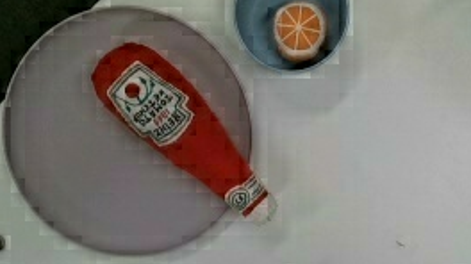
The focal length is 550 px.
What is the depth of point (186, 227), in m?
0.55
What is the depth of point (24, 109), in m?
0.52
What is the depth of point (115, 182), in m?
0.54
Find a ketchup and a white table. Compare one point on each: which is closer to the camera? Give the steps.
Ketchup: pixel (177, 127), depth ≈ 50.8 cm
White table: pixel (418, 172), depth ≈ 56.1 cm
Comparison: 50.8 < 56.1
Answer: ketchup
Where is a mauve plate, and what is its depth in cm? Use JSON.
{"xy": [77, 188], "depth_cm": 53.1}
